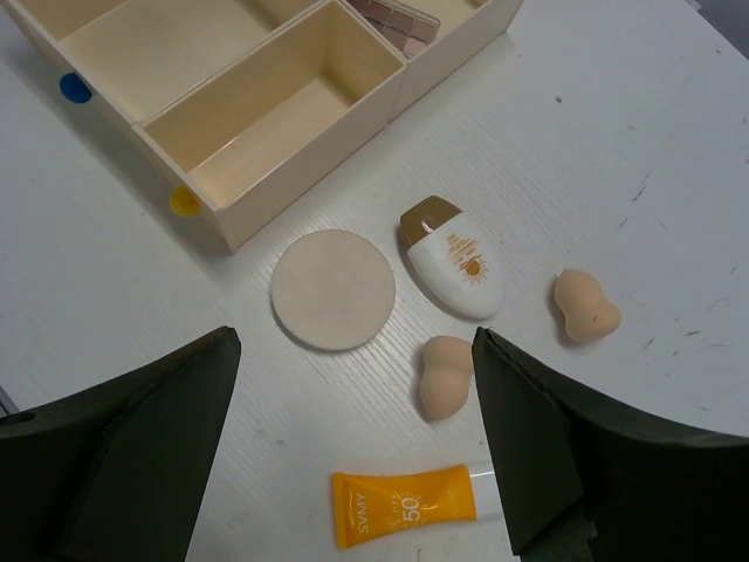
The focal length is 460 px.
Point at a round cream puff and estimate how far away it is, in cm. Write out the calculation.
Pixel: (334, 287)
Edge pixels: (270, 290), (394, 290)
Apparent size = 394 − 270 = 124 px
Physical size ≈ 8.8 cm
Depth = focal length × physical size ÷ apparent size = 460 × 8.8 ÷ 124 = 32.6 cm
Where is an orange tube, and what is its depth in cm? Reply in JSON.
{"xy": [405, 502], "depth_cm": 28.2}
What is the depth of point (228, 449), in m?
0.296
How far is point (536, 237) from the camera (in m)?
0.375
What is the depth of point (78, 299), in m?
0.306
